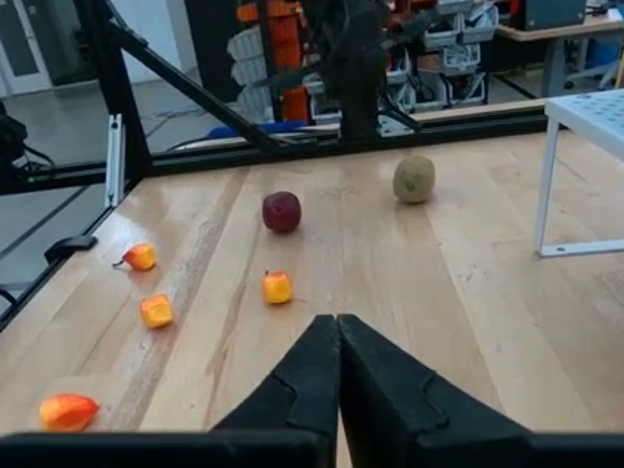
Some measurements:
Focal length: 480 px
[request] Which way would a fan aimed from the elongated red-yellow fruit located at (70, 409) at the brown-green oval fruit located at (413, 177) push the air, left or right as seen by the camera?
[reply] Right
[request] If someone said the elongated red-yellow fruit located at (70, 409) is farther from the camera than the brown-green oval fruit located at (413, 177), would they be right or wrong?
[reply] Wrong
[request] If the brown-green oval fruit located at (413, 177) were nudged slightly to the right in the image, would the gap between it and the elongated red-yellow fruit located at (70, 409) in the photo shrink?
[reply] No
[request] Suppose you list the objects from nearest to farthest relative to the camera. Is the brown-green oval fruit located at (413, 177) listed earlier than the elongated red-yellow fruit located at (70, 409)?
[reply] No
